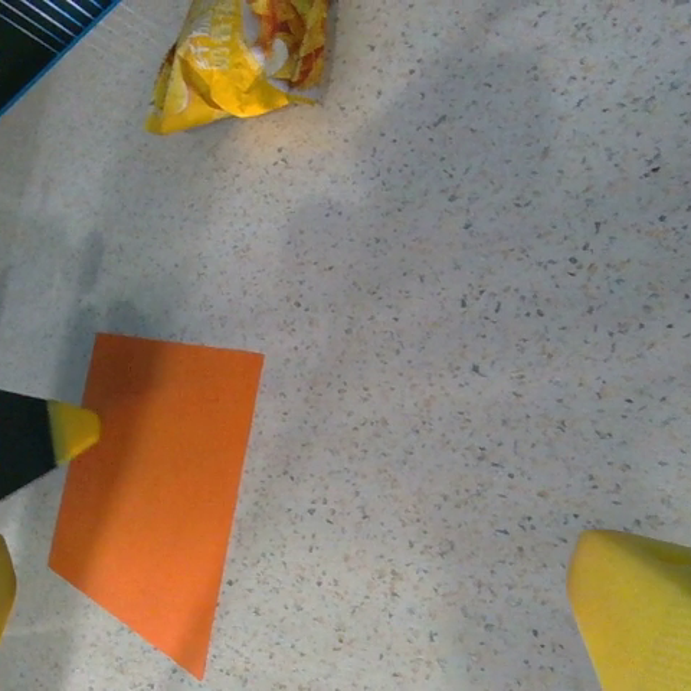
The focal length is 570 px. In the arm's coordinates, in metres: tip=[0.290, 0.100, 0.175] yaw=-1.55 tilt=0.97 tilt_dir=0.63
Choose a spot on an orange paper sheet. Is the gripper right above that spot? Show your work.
Orange paper sheet: at (141, 536)
Going straight down, the gripper lands at: (564, 533)
Error right in the picture ≈ -0.264 m
Error up in the picture ≈ -0.005 m
Picture right, in the arm's axes = (cos(yaw), sin(yaw)) = (cos(-1.55), sin(-1.55)) = (0.021, -1.000)
Picture up, in the arm's axes = (-sin(yaw), cos(yaw)) = (1.000, 0.021)
Move = error right × picture right + error up × picture up = -0.264 × (0.021, -1.000) + (-0.005) × (1.000, 0.021) = (-0.011, 0.264) m
Target = tip + move = (0.290, 0.100) + (-0.011, 0.264) = (0.279, 0.364) m
Length of the move = √((-0.011)² + 0.264²) = 0.264 m
Lined up (within 0.02 m)? 0.264 ≥ 0.02, so no
